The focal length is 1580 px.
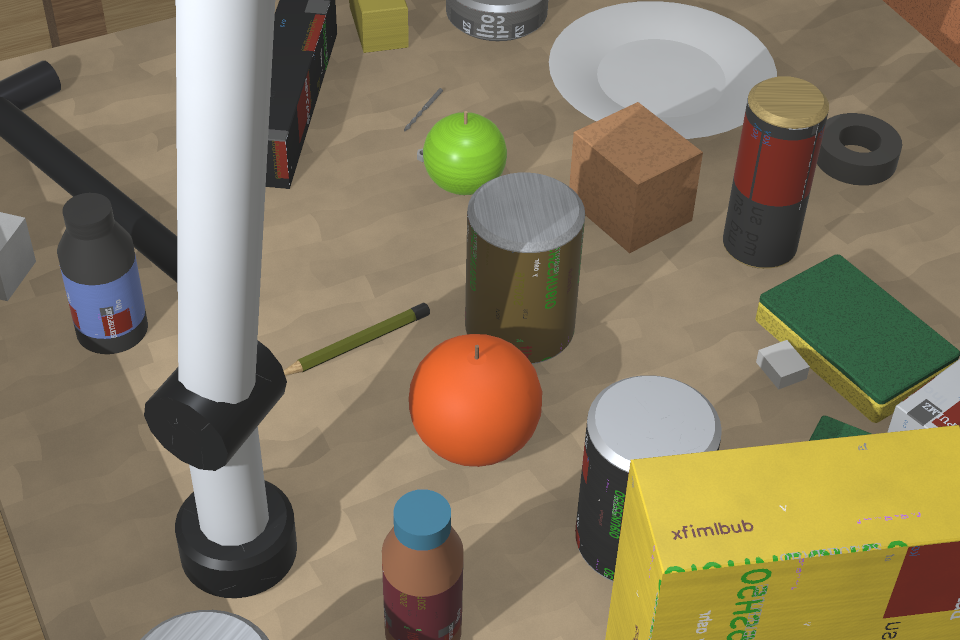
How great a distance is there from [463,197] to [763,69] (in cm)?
27.8

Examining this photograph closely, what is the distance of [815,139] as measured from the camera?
103.0 centimetres

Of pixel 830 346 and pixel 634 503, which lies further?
pixel 830 346

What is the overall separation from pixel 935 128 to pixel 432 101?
39.2 cm

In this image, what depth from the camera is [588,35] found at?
1.282m

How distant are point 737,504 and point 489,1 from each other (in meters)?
0.686

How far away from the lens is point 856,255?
1.122 meters

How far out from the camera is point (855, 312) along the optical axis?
1047mm

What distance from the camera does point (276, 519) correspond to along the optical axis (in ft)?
2.971

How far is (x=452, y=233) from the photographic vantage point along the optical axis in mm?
1129

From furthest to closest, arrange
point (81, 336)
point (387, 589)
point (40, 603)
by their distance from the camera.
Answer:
point (81, 336) → point (40, 603) → point (387, 589)

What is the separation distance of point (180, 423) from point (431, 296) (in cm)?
30.8

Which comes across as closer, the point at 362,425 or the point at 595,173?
the point at 362,425

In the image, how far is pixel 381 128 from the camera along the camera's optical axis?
121.1 centimetres

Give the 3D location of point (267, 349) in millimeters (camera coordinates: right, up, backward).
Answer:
(-112, -16, -829)

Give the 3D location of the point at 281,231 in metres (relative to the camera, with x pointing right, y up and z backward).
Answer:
(-0.142, 0.063, -1.127)

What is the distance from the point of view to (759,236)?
3.559ft

